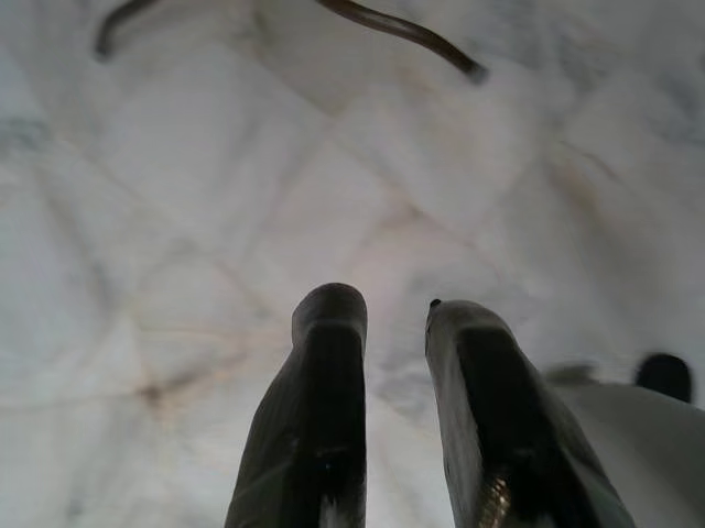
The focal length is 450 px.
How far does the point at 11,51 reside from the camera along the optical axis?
81.9 cm

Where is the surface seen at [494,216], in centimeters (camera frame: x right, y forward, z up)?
(19.6, 62.8, 6.8)

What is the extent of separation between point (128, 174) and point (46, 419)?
1.459 ft

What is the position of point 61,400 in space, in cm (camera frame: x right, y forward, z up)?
(-50.3, 74.9, -23.5)

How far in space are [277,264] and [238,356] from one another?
151 mm

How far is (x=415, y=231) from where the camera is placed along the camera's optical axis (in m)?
0.64

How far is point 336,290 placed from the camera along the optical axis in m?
0.11

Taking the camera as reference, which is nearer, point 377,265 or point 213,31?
point 377,265

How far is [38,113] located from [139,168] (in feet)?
0.76

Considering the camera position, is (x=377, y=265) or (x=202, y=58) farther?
(x=202, y=58)

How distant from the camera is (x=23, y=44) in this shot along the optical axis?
817mm

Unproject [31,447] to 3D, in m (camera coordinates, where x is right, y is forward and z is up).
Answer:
(-0.555, 0.752, -0.315)

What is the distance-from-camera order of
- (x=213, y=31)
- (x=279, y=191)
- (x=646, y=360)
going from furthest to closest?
(x=213, y=31), (x=279, y=191), (x=646, y=360)

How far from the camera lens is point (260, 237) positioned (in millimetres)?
702

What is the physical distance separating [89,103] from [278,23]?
1.214 ft

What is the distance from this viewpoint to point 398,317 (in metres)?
0.64

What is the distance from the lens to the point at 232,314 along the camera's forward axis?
681mm

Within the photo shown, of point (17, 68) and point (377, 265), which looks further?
point (17, 68)

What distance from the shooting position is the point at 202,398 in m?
0.67

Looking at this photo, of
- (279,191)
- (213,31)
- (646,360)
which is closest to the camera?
(646,360)

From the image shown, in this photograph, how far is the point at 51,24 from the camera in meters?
0.81

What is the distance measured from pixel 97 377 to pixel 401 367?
51.1 cm

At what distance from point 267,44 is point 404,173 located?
0.36 meters
